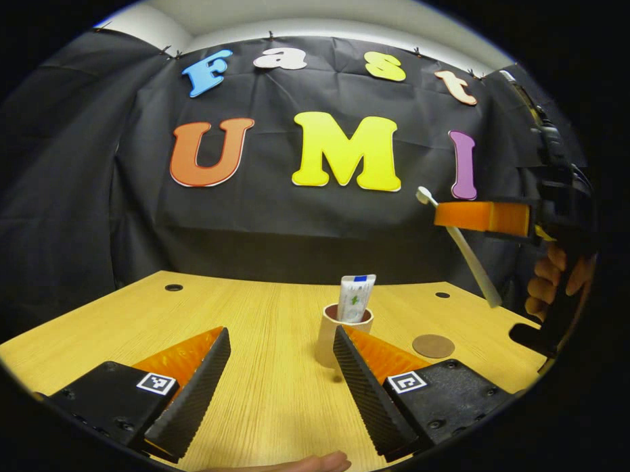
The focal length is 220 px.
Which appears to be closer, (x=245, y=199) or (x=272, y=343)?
(x=272, y=343)

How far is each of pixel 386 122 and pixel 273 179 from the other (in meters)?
0.456

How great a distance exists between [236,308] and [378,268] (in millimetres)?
449

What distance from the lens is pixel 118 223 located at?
517 mm

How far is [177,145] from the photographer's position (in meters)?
0.566

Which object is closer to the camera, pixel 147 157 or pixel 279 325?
pixel 279 325

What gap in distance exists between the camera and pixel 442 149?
644 millimetres

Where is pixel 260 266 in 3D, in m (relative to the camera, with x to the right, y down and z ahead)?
(-0.162, 0.104, 0.623)

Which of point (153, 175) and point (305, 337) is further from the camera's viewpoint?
point (153, 175)

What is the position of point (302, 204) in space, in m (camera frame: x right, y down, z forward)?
(-0.034, -0.103, 0.613)

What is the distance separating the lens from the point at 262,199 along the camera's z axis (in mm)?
602

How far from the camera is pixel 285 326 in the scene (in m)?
0.372

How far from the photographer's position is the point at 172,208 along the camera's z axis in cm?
56.9

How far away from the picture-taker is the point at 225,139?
1.929ft

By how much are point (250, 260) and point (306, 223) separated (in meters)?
0.207

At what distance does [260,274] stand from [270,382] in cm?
43.8

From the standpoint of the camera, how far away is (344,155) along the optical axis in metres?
0.615

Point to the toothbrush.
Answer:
(467, 251)
